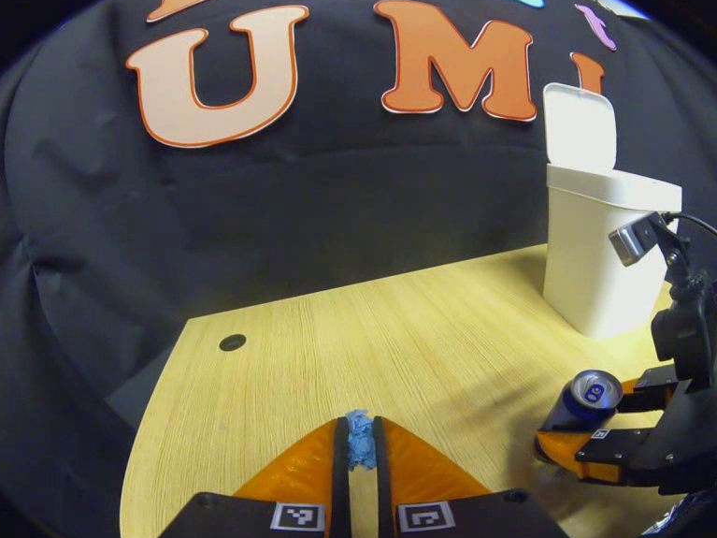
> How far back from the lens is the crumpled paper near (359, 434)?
~11 centimetres
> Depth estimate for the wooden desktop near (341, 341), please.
~45 centimetres
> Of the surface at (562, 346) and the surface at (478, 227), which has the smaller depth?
the surface at (562, 346)
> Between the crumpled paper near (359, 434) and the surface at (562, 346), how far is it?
~40 centimetres
